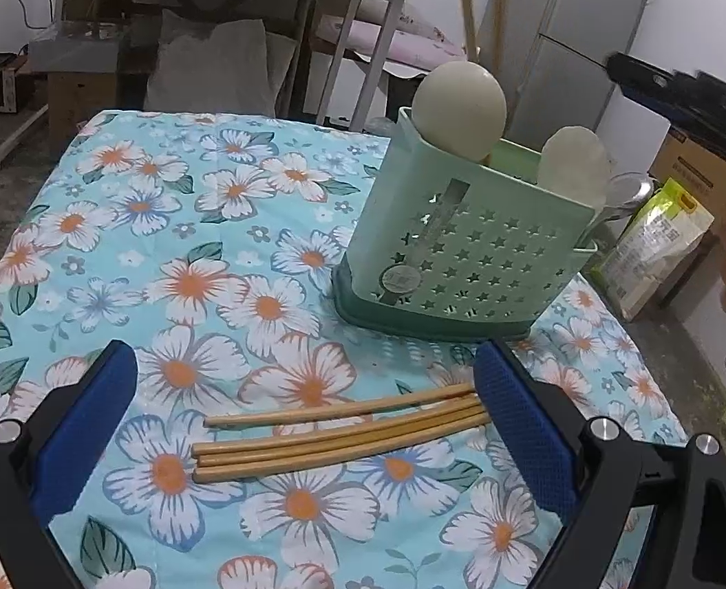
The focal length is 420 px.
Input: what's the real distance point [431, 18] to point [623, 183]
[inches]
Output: 85.8 inches
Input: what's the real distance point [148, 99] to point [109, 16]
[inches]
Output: 27.4 inches
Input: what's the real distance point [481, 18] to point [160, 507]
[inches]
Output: 101.2 inches
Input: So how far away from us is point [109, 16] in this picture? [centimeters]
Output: 126.9 centimeters
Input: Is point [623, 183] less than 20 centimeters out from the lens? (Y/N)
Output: N
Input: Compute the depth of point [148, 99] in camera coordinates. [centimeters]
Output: 111.6 centimeters
